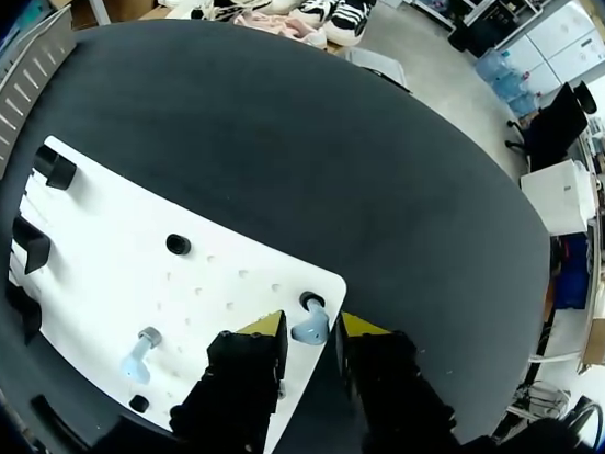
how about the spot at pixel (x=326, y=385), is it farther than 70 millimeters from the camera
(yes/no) yes
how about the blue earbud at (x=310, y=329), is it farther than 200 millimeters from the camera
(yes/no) no
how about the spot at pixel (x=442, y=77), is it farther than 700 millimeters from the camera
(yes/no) yes
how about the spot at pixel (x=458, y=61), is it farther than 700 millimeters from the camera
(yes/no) yes
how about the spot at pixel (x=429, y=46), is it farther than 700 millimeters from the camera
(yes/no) yes
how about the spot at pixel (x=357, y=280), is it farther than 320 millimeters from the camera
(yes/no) no
